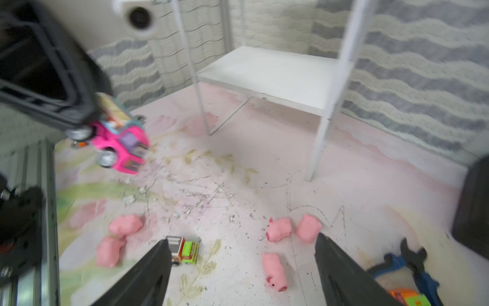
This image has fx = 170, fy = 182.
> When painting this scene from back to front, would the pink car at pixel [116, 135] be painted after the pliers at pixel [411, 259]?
yes
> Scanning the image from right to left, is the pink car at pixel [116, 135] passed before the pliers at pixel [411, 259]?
no
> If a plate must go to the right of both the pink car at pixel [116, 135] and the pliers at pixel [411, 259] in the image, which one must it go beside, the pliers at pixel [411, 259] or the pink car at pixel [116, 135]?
the pliers
